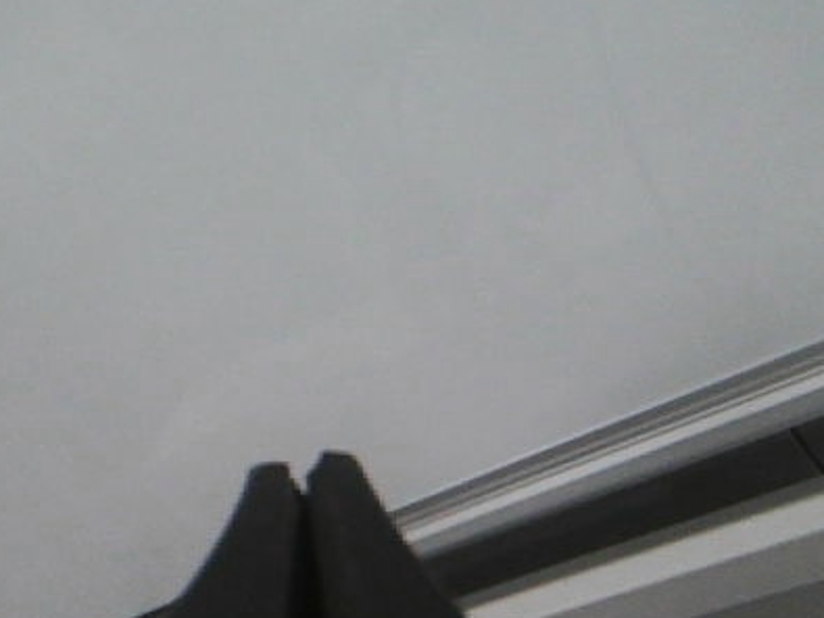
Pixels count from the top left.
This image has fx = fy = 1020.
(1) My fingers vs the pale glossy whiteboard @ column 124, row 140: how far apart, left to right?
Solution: 5.0 cm left
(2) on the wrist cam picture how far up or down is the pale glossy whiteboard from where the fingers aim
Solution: 0.3 cm up
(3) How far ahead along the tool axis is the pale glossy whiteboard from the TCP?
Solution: approx. 17.3 cm
